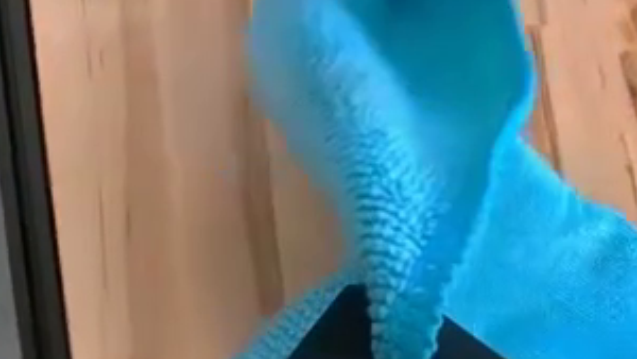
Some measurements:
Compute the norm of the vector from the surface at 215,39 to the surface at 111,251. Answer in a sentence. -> From the surface at 215,39 to the surface at 111,251 it is 0.103 meters.
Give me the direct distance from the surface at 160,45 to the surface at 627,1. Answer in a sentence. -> In the real scene, the surface at 160,45 and the surface at 627,1 are separated by 0.211 meters, point to point.
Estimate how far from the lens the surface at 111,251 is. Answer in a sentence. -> From where the picture was taken, the surface at 111,251 is about 0.298 meters away.
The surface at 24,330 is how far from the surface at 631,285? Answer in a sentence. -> The actual distance between the surface at 631,285 and the surface at 24,330 is close to 0.263 meters.
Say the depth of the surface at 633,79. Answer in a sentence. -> The camera's distance to the surface at 633,79 comes out to 0.314 meters.
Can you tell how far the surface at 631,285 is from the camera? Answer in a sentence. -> The depth at the surface at 631,285 is 0.294 meters.
